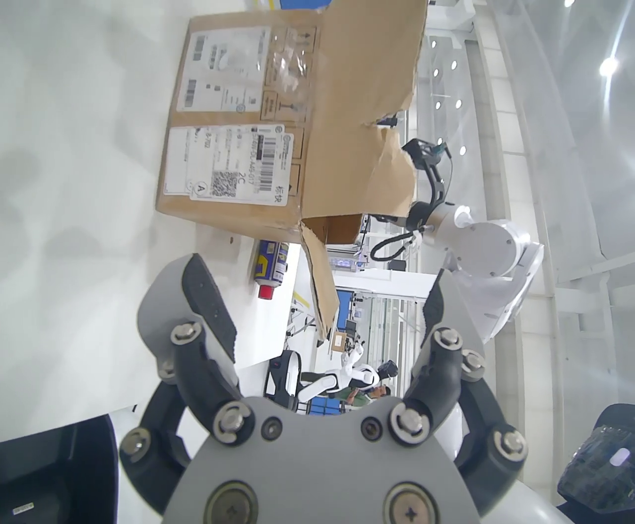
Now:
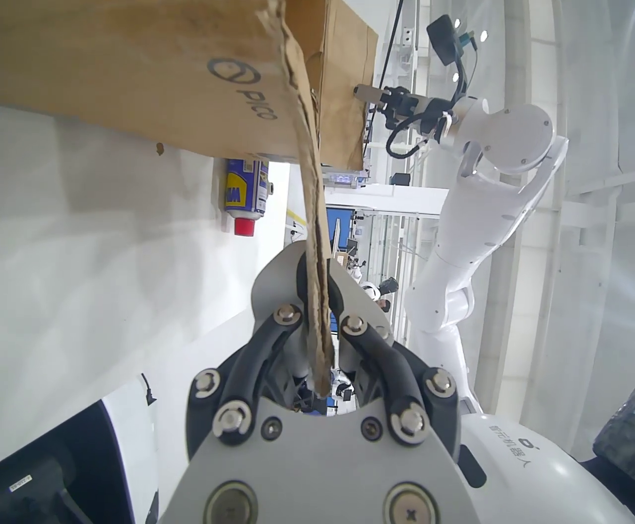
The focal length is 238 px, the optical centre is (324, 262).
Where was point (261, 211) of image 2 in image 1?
[279, 281]
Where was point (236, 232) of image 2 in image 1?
[259, 295]
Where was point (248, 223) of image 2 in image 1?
[269, 289]
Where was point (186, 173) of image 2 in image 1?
[238, 254]
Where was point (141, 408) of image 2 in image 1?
hidden
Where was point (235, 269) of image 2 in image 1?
[253, 326]
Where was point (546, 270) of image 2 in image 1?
[551, 357]
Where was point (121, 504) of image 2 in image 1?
out of view
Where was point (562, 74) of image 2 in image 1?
[535, 178]
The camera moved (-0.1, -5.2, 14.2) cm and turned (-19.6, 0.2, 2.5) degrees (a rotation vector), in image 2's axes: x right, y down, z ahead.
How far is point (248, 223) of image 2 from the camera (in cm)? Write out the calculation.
In image 1: (269, 289)
Lens distortion: small
With the camera's turn undone = (269, 289) rotated by (19.6, -0.2, -2.5) degrees = (267, 209)
Shift in x = 267 - 248 = 19 px
Pixels from centre = 267 - 324 = -57 px
Depth = (focal length × move right - pixels from centre × move ahead) / shift = (238 × (-0.1) - (-57) × 14.2) / 19 = (-23.8 - (-809.4)) / 19 = 785.6 / 19 = 41.3 cm
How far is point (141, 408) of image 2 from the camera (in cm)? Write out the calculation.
In image 1: hidden, so can't triangulate
Estimated depth ≈ 58.8 cm
